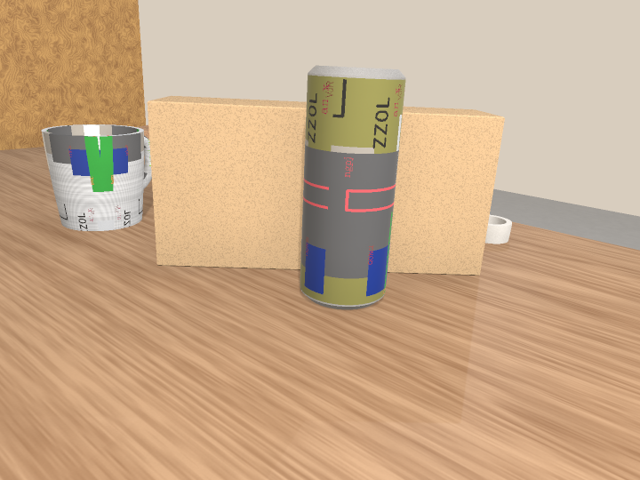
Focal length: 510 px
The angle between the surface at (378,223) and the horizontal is 90 degrees.
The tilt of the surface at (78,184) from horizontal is 85 degrees.
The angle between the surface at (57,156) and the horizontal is 86 degrees.
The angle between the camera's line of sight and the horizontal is 19 degrees.
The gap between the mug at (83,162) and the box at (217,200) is 4.7 cm.
